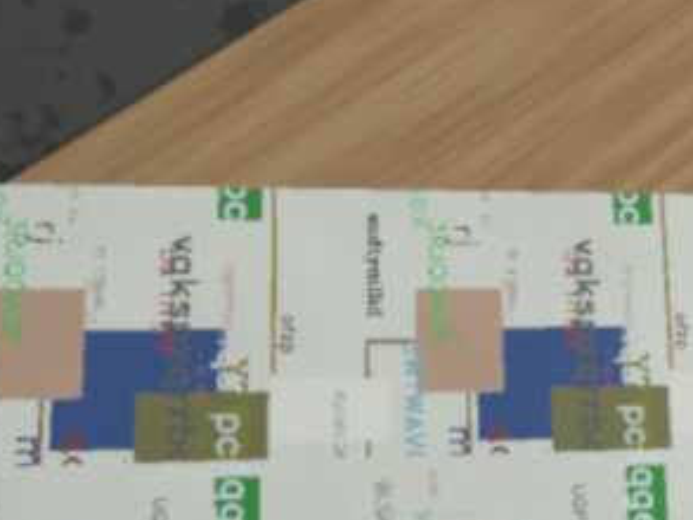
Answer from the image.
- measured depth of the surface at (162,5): 163 mm
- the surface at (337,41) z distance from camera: 162 mm
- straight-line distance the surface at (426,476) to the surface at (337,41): 65 mm
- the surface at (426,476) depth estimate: 150 mm
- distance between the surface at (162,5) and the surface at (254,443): 65 mm
